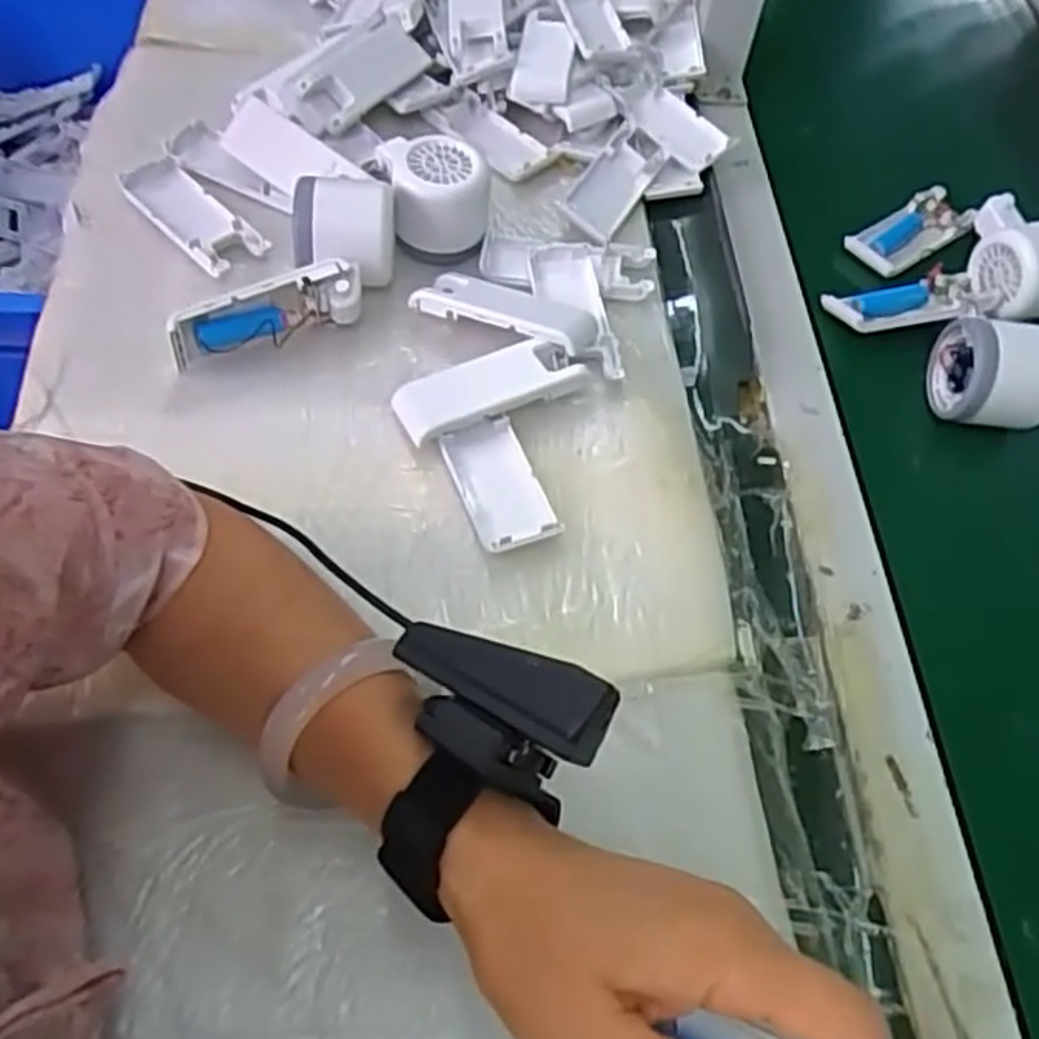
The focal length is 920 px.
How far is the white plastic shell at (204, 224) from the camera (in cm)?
56.2
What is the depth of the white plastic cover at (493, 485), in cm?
46.2
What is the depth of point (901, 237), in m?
0.62
